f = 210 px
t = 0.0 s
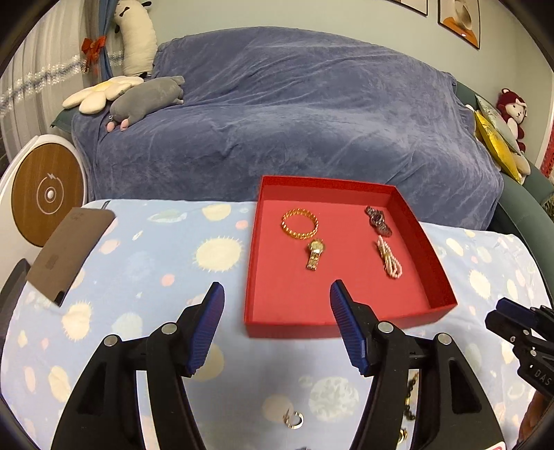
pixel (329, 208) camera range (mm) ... 361
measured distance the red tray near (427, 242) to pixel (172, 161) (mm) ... 825
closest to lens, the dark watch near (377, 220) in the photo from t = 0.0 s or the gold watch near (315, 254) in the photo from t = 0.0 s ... gold watch
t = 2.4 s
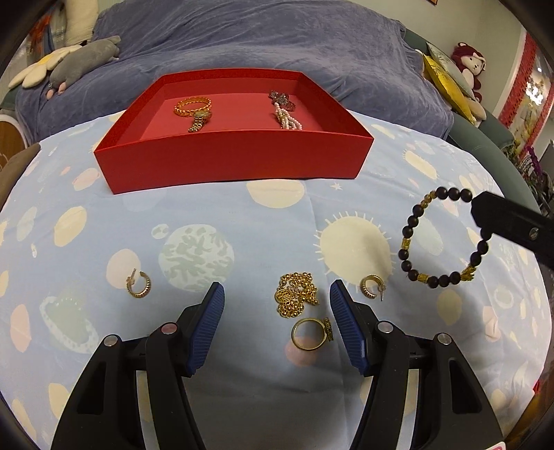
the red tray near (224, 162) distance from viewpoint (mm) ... 160
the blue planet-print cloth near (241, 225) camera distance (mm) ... 154
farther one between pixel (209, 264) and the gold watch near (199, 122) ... gold watch near (199, 122)
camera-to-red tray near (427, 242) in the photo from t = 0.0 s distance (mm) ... 248
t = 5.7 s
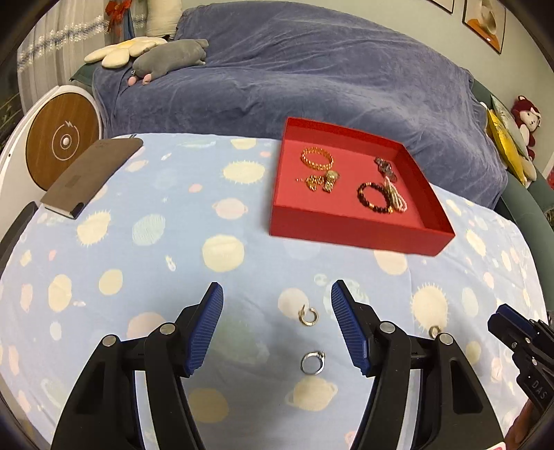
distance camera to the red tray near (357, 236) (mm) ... 227
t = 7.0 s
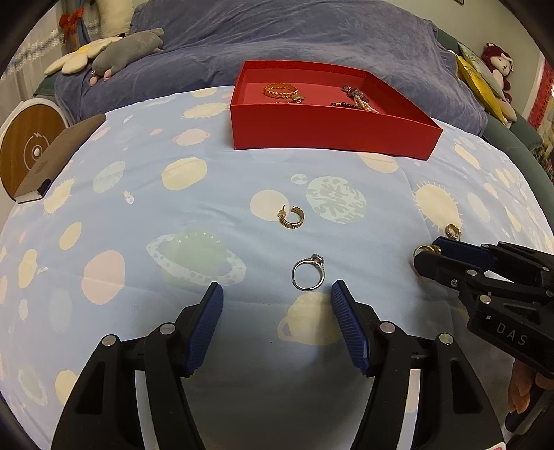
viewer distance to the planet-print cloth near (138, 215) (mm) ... 151
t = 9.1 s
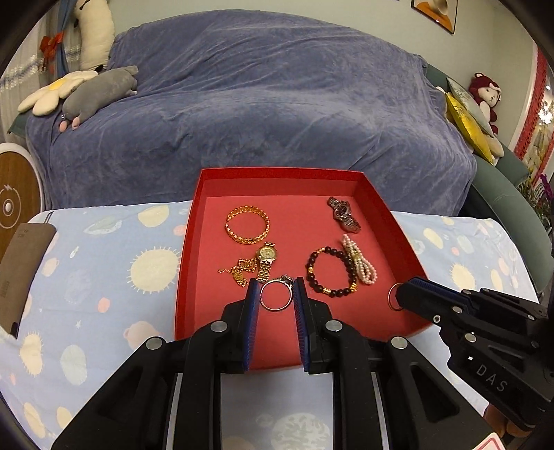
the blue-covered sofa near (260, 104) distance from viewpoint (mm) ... 624
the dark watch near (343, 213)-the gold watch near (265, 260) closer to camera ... gold watch
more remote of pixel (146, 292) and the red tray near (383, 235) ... red tray near (383, 235)
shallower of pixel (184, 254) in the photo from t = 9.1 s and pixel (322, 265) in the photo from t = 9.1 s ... pixel (184, 254) in the photo from t = 9.1 s
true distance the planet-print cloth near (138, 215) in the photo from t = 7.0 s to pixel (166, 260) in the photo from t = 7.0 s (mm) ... 56
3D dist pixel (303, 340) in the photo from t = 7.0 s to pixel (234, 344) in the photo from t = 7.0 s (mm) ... 38
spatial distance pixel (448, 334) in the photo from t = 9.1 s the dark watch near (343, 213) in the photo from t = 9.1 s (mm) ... 227
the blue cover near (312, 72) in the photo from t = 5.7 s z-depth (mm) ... 824
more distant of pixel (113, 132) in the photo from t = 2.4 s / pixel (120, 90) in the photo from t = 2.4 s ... pixel (120, 90) in the photo from t = 2.4 s
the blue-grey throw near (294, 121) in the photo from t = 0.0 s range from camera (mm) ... 701
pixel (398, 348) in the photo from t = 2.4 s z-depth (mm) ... 61
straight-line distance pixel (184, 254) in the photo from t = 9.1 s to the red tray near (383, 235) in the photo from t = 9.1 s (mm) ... 240
